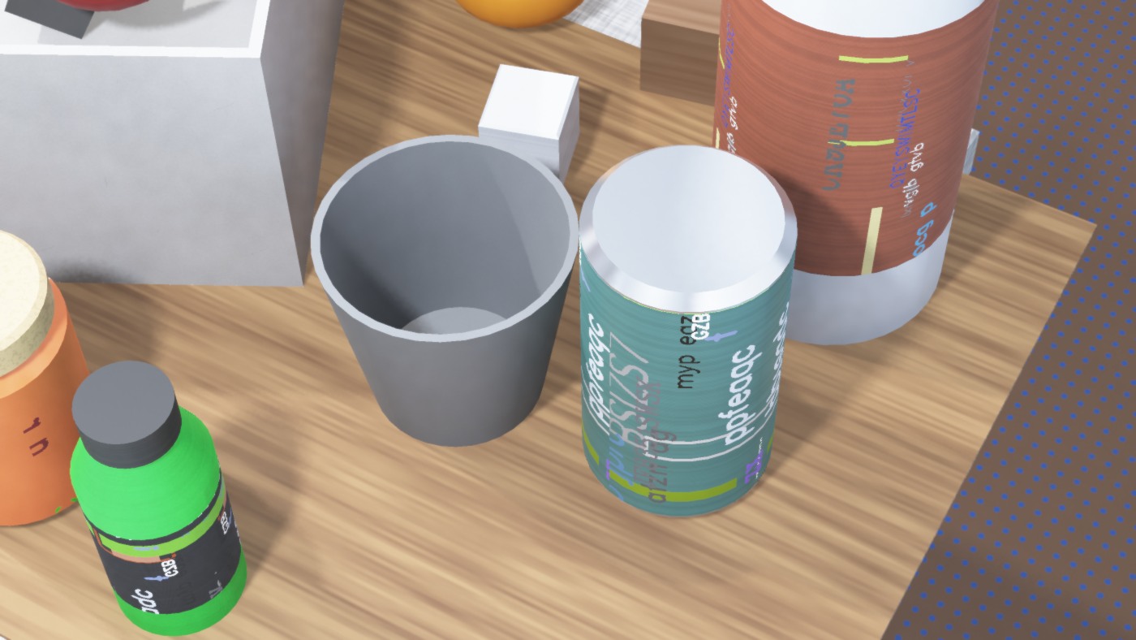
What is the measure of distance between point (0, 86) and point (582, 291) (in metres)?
0.209

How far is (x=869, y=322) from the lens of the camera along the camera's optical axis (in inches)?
28.45

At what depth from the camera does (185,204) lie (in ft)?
2.344

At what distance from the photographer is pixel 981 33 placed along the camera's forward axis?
63.0 centimetres

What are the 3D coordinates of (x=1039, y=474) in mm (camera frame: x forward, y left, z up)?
(1733, -405, -133)

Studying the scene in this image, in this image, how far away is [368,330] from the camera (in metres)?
0.642

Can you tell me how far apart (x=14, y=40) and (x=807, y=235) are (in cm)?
35.0

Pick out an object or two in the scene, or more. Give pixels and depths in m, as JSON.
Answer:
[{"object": "bottle", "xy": [155, 501], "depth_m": 0.604}, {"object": "cube", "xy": [681, 49], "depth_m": 0.783}]

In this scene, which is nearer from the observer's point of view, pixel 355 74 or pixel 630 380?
pixel 630 380

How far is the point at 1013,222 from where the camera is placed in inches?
30.09

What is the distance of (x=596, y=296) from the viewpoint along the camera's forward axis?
2.004 feet

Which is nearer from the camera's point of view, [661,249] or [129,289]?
[661,249]

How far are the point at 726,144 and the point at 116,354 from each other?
0.767 feet

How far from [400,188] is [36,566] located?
0.177 meters

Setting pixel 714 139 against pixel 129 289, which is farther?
pixel 129 289

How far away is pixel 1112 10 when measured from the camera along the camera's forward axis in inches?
81.59

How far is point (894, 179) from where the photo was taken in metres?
0.661

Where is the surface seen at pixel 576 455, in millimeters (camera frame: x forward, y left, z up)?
(703, -3, -47)
